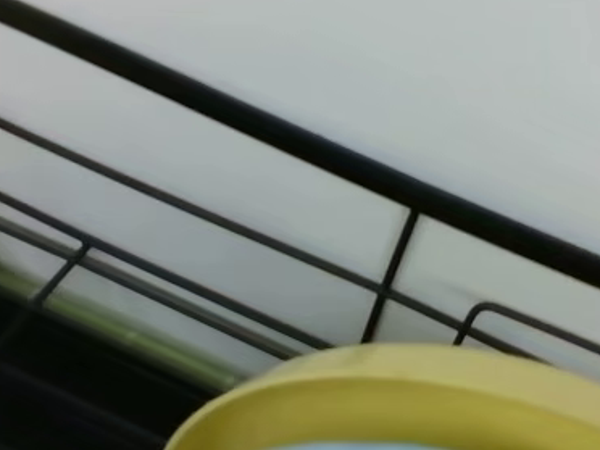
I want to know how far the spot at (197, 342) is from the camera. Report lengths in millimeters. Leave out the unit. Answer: 422
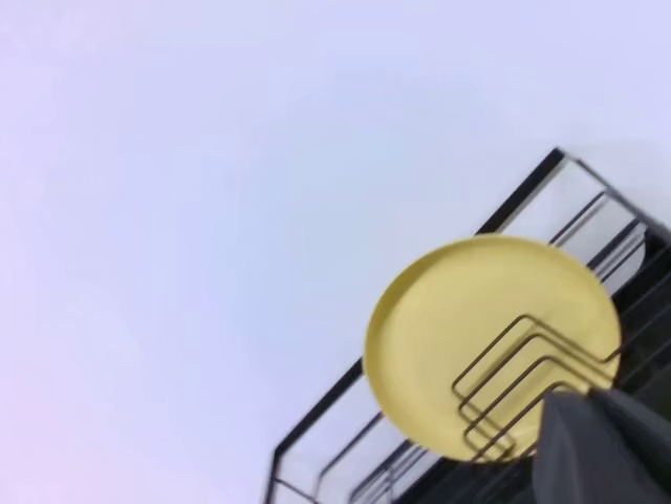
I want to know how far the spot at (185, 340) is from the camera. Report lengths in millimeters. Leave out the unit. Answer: 612
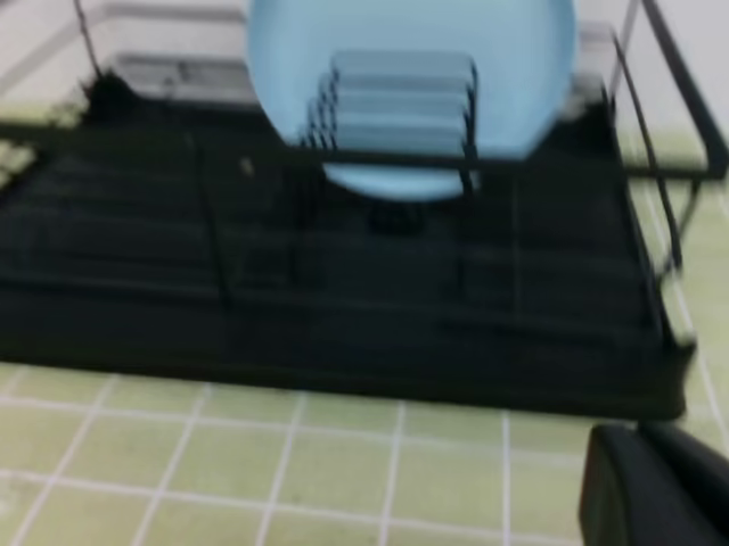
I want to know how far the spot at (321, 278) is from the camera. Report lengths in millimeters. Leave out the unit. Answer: 407
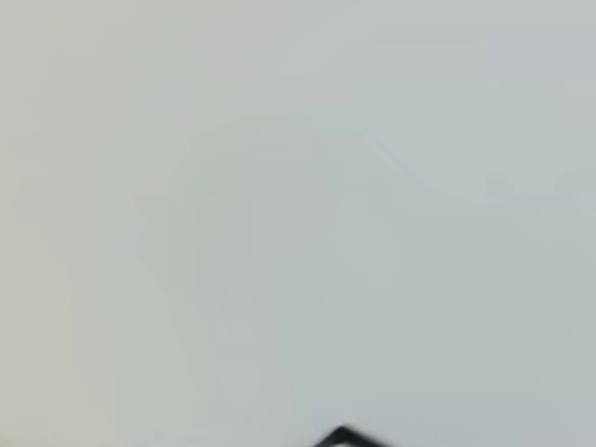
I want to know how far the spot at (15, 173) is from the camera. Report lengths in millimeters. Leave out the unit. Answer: 673
